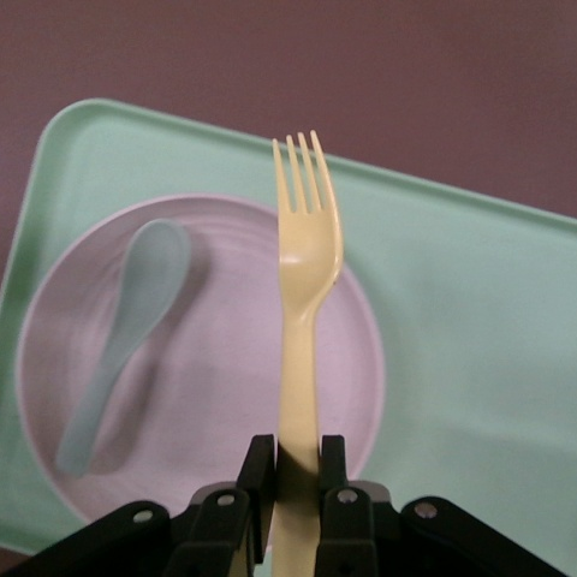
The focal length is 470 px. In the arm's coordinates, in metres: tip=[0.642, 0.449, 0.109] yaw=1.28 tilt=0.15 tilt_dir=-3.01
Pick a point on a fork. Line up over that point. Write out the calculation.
Fork: pixel (302, 313)
Where the gripper would land: (298, 459)
Error right in the picture ≈ 0.003 m
Error up in the picture ≈ 0.052 m
Picture right, in the arm's axes = (cos(yaw), sin(yaw)) = (cos(1.28), sin(1.28)) = (0.287, 0.958)
Picture up, in the arm's axes = (-sin(yaw), cos(yaw)) = (-0.958, 0.287)
Move = error right · picture right + error up · picture up = 0.003 · (0.287, 0.958) + 0.052 · (-0.958, 0.287) = (-0.049, 0.018) m
Goal = tip + move = (0.642, 0.449) + (-0.049, 0.018) = (0.593, 0.467) m
Distance to move = √((-0.049)² + 0.018²) = 0.052 m
Already lined up (within 0.02 m)? 0.052 ≥ 0.02, so no
